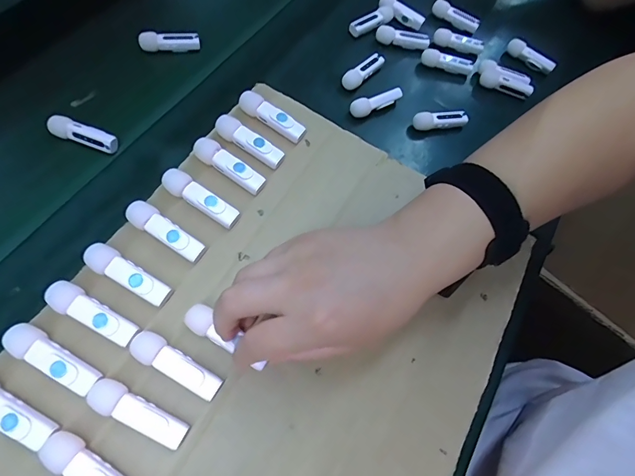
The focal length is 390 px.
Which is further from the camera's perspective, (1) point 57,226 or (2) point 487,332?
(1) point 57,226

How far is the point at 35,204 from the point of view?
36.6cm

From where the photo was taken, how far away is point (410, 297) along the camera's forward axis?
24.1cm

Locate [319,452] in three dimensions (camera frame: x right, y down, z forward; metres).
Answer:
(0.001, 0.142, 0.262)

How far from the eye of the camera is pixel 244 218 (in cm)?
32.1

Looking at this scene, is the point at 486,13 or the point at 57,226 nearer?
the point at 57,226

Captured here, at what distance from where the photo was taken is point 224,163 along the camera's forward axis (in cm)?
32.1

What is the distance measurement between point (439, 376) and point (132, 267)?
237 millimetres

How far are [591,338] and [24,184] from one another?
0.693 metres

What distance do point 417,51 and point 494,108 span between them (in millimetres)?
119

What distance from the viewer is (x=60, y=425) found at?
0.804 feet

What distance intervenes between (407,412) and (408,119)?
0.320m

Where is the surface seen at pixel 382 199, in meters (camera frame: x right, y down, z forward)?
(0.058, -0.034, 0.353)

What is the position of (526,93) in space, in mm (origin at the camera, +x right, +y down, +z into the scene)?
(258, -178, 487)

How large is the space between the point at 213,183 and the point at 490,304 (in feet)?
0.815

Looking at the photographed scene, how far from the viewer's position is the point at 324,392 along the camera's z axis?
0.274 metres

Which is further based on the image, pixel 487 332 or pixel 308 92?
pixel 308 92

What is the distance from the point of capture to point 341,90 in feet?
1.488

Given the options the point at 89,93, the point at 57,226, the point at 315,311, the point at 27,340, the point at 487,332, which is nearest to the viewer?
the point at 315,311

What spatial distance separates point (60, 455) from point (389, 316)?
208 millimetres

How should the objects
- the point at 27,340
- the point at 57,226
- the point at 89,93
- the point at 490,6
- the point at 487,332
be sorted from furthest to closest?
the point at 490,6 → the point at 89,93 → the point at 57,226 → the point at 487,332 → the point at 27,340

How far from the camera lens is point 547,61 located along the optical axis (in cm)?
50.1

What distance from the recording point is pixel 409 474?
0.263m
